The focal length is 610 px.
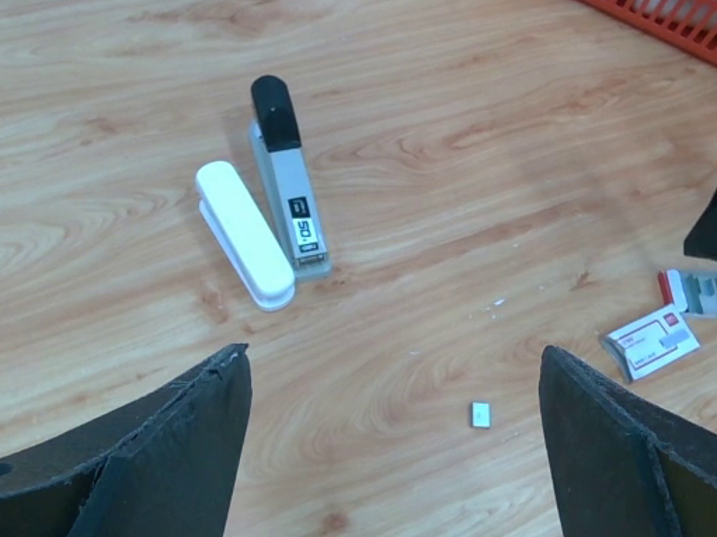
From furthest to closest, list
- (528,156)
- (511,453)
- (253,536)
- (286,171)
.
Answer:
1. (528,156)
2. (286,171)
3. (511,453)
4. (253,536)

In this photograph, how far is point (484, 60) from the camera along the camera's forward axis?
1.882ft

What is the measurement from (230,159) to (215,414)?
39.8 cm

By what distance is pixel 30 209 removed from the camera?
0.46 meters

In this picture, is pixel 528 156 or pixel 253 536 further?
pixel 528 156

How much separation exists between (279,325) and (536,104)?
1.039ft

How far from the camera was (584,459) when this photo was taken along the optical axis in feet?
0.36

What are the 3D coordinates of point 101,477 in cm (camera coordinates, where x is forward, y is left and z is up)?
(7.5, 3.1, -2.5)

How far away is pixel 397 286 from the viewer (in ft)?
1.49

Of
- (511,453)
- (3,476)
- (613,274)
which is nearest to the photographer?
(3,476)

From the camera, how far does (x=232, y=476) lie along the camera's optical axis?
0.13 m

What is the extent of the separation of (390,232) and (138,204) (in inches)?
7.54

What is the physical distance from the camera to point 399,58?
1.847 feet

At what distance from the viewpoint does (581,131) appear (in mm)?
545

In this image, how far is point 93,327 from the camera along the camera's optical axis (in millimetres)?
420

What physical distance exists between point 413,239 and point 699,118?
32.7cm

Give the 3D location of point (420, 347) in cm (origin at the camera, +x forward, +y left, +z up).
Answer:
(43.4, -4.5, -5.7)

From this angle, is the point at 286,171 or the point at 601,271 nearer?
the point at 286,171

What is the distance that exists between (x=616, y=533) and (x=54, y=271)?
428mm

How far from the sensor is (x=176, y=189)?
18.73 inches

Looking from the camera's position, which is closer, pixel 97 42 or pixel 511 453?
pixel 511 453

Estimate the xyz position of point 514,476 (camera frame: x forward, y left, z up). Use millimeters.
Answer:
(397, -105, -140)

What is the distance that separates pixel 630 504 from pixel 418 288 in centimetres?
36.9
